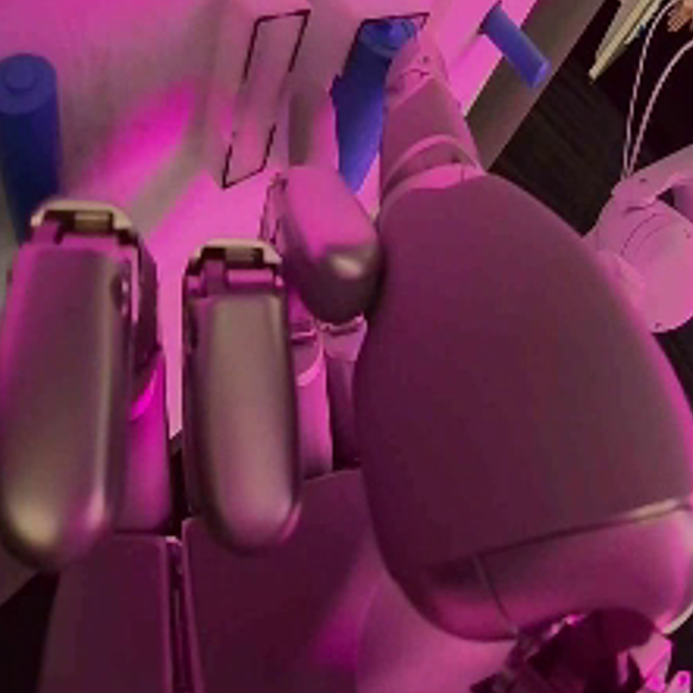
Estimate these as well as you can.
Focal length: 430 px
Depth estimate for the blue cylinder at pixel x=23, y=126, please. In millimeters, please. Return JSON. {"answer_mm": 62}
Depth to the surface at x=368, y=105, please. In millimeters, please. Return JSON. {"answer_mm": 127}
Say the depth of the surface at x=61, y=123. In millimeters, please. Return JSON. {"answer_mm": 83}
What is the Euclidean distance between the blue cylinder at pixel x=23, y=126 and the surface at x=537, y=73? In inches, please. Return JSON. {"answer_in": 8.8}
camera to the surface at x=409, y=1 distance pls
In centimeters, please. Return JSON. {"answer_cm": 12.1}
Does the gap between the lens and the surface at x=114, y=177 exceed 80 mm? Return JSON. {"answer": true}
